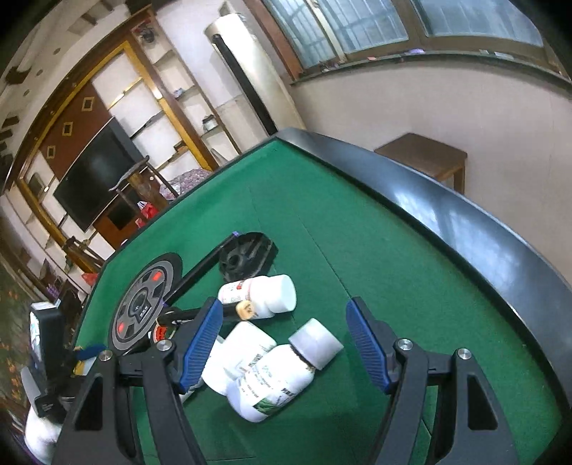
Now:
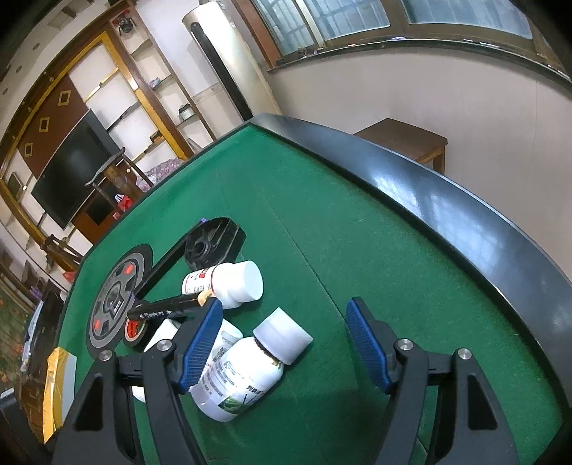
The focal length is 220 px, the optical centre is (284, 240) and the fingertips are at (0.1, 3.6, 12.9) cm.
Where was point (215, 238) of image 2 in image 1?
[249, 251]
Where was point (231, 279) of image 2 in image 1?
[267, 291]
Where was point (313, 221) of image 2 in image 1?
[342, 238]
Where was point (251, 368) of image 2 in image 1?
[286, 372]
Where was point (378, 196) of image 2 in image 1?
[402, 216]
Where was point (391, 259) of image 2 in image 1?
[416, 277]
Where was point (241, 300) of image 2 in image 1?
[276, 310]
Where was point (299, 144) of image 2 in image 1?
[326, 161]
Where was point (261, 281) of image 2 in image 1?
[295, 293]
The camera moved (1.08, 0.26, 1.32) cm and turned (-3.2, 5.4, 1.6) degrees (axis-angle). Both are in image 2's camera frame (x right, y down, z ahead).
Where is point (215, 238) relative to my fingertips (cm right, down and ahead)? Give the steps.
Match in image 1: (249, 251)
Lens distortion: too large to triangulate
Estimated depth ≈ 20.6 cm
Right of the camera ≈ -6.7 cm
Down from the camera ≈ -0.2 cm
From the fingertips = (right, down, depth) - fingertips = (-6.7, -0.2, 20.6) - (0.1, 3.6, 12.9) = (-6.8, -3.8, 7.7) cm
If I closed now, would that point be between the fingertips? no
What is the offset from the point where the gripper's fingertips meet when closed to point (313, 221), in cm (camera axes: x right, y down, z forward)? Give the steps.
Match in image 1: (342, 238)
Lens distortion: small
Corrected for the turn = (342, 238) rotated by (3.2, -5.4, -1.6) degrees = (320, 225)
Shift in x = 320 - 313 = 7 px, too small to triangulate
Estimated depth ≈ 20.1 cm
Right of the camera = (x - centre x) · depth / focal length = (313 - 284) · 20.1 / 220 = 2.6 cm
Down from the camera = (y - centre y) · depth / focal length = (221 - 240) · 20.1 / 220 = -1.7 cm
From the fingertips = (right, down, depth) - fingertips = (2.6, -1.7, 20.1) - (0.1, 3.6, 12.9) = (2.5, -5.3, 7.2) cm
If I closed now, would that point be between the fingertips? no
